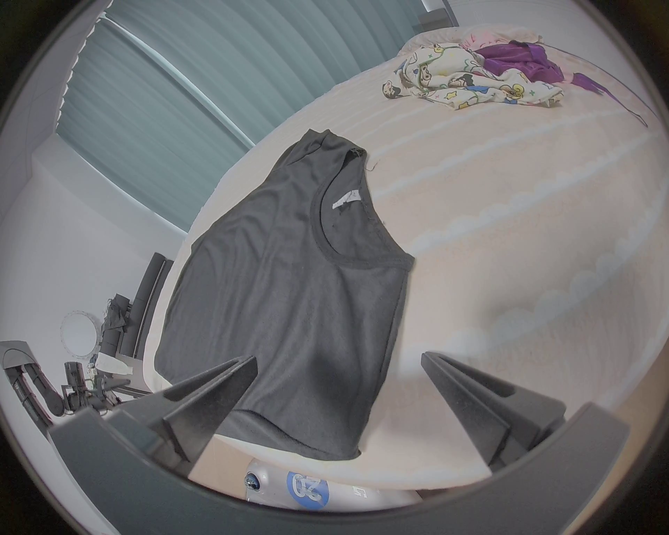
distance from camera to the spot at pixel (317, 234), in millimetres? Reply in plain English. In this image, the depth of the spot at pixel (317, 234) is roughly 186 millimetres.
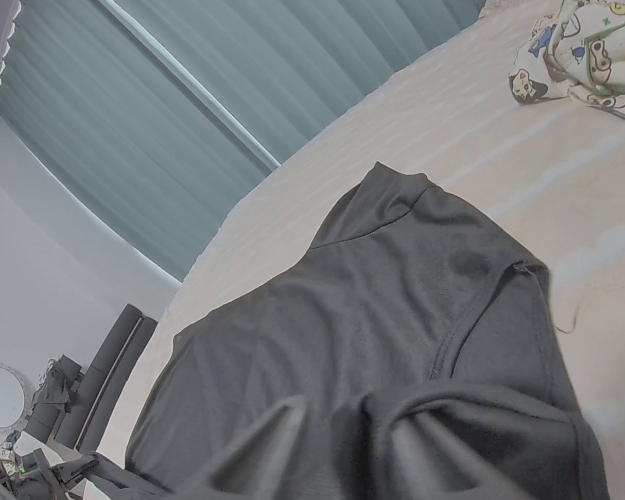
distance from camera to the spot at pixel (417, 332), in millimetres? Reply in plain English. In this image, the depth of the spot at pixel (417, 332) is roughly 156 millimetres.
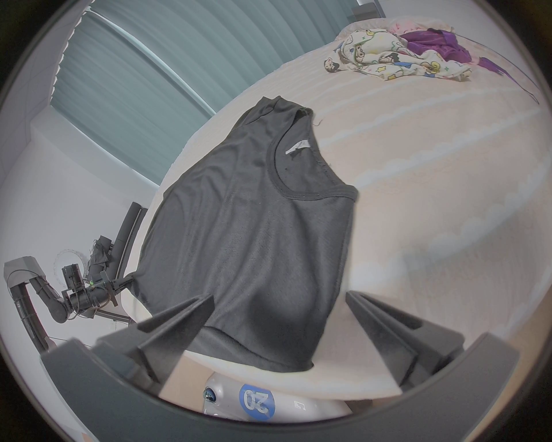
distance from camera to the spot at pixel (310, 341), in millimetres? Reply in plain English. In this image, the depth of the spot at pixel (310, 341) is roughly 79 millimetres.
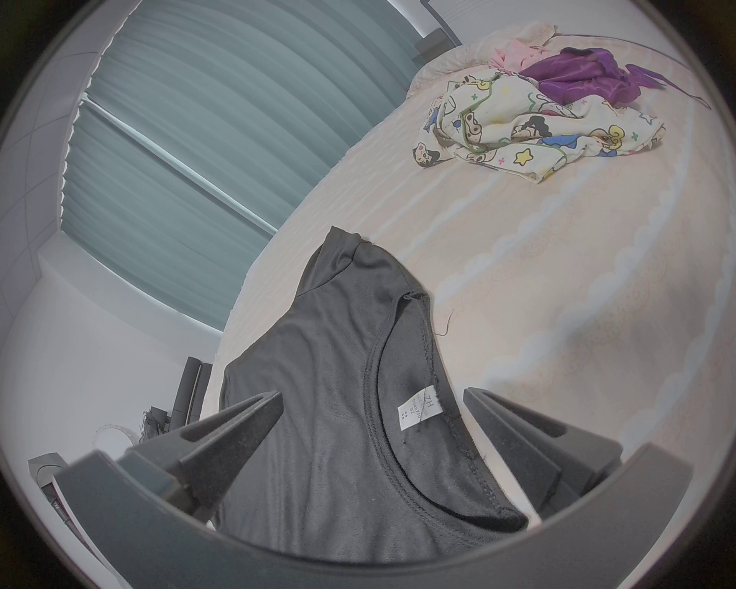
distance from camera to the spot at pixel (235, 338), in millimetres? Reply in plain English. In this image, the depth of the spot at pixel (235, 338) is roughly 636 millimetres.
